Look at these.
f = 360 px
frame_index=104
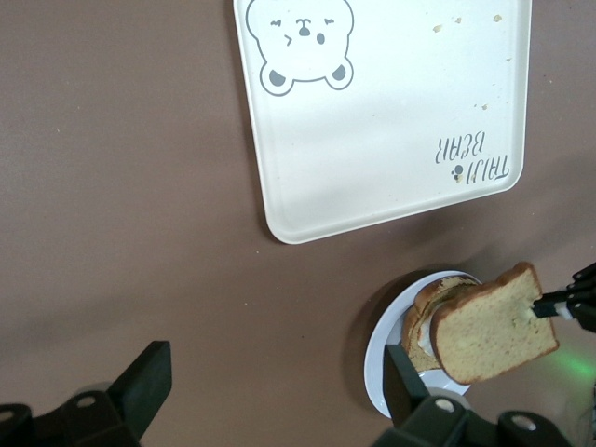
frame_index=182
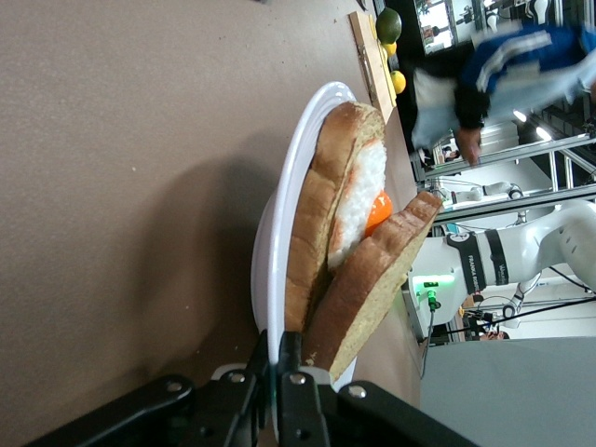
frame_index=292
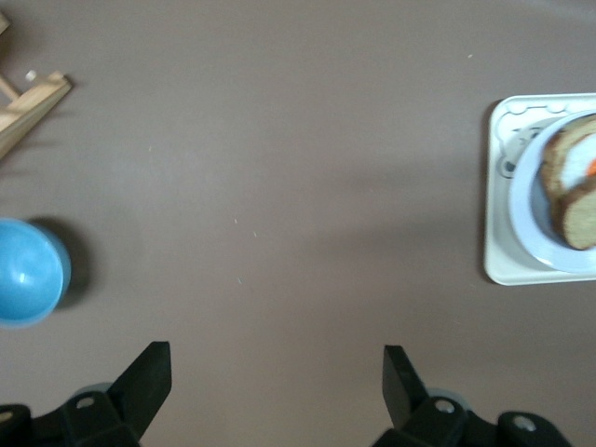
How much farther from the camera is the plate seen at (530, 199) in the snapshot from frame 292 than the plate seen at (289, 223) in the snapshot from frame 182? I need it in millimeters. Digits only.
345
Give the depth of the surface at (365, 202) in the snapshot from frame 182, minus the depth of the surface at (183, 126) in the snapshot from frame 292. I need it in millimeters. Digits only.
-286
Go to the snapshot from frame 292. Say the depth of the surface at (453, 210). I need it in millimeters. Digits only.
518
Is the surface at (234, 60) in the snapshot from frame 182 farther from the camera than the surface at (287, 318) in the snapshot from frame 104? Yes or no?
no
